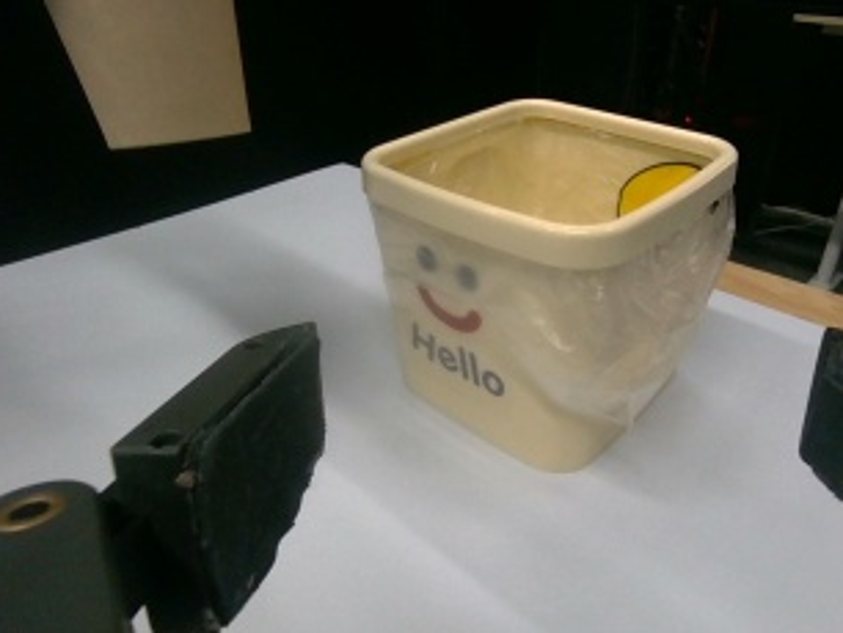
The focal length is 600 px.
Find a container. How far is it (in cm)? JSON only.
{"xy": [541, 276], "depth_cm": 25.4}
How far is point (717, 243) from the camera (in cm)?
30.7
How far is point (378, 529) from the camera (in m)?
0.29
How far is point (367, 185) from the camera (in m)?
0.30
